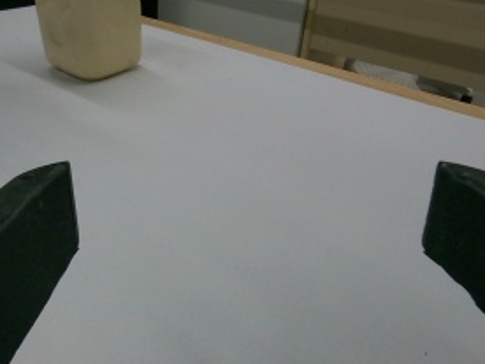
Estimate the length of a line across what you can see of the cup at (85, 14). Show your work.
Real span ≈ 9.7 cm
Endpoints: (37, 14), (139, 14)
Apparent span = 139 − 37 = 102 px
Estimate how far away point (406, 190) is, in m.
0.258
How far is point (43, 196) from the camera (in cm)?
7.7
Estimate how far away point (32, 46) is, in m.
0.461
